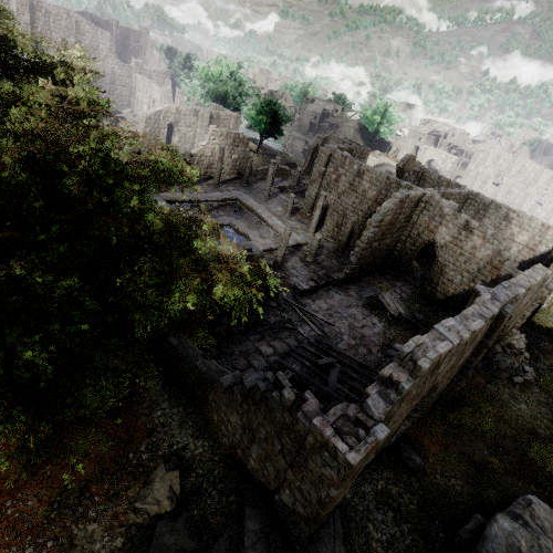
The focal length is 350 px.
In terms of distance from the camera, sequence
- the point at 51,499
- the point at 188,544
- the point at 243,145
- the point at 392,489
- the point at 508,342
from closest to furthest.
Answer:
the point at 188,544, the point at 51,499, the point at 392,489, the point at 508,342, the point at 243,145

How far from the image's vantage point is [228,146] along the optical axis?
119 ft

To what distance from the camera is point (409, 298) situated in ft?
85.4

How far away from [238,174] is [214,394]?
99.0 ft

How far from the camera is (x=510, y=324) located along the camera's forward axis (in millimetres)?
19880

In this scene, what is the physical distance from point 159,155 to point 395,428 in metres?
11.6

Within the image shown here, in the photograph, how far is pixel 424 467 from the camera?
1407 cm

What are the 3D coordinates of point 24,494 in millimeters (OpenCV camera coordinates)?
(-7532, 6553, 11293)

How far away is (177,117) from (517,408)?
145 feet

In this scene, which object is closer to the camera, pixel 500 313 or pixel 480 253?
pixel 500 313

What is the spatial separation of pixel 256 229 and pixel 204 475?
20.3 m

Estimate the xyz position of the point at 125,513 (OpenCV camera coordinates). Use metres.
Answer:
(-4.56, 7.20, 11.25)

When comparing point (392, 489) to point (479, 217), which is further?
point (479, 217)

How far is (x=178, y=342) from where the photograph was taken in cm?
1552

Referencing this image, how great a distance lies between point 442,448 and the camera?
15.2 meters

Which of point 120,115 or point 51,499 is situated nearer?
point 51,499

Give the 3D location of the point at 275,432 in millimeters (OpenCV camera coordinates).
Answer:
(12, 4602, 10588)

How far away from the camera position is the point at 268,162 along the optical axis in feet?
178

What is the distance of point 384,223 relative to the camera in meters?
24.3

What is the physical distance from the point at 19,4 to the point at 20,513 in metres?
57.1

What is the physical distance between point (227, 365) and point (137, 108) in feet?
182

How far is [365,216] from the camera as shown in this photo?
2976 cm

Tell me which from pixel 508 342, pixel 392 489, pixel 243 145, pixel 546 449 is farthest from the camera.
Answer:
pixel 243 145
